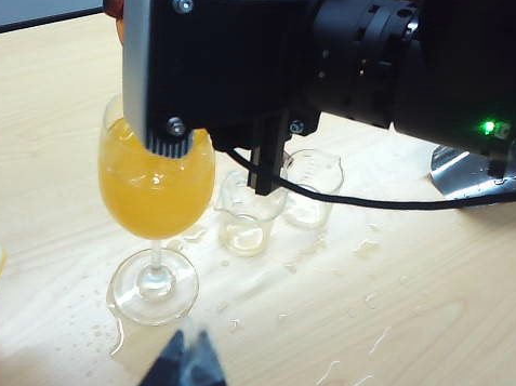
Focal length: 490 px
From the end effector fingertips to the cup located at (250, 213) it is 40.7 cm.
